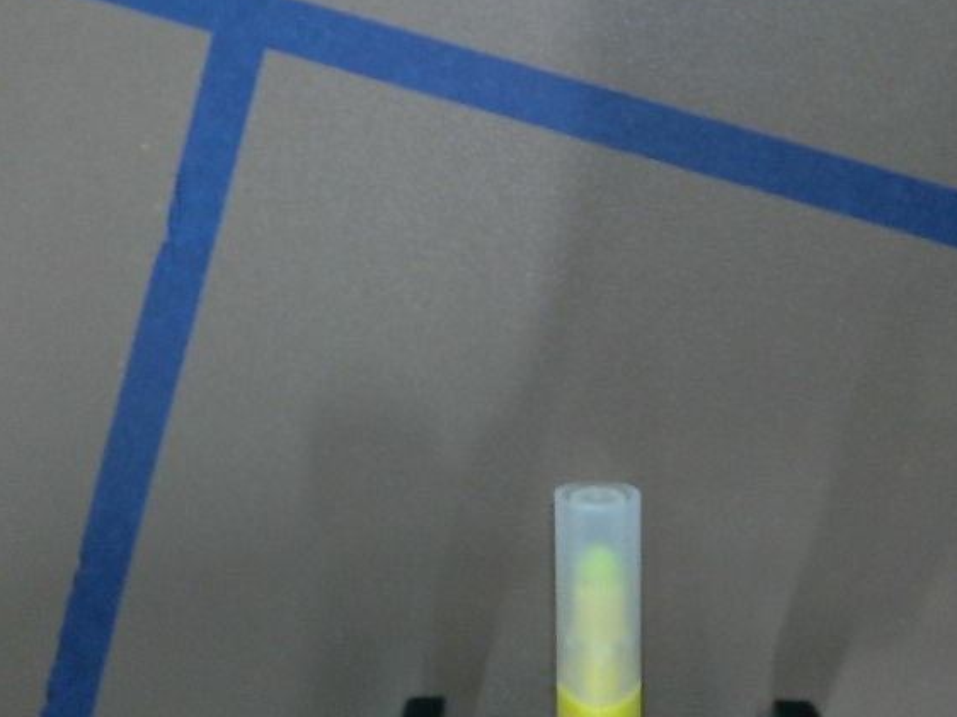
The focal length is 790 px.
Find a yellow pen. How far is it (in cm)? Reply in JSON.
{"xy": [598, 542], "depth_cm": 14.3}
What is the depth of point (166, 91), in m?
0.146
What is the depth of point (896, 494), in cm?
15.0
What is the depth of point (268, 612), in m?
0.154
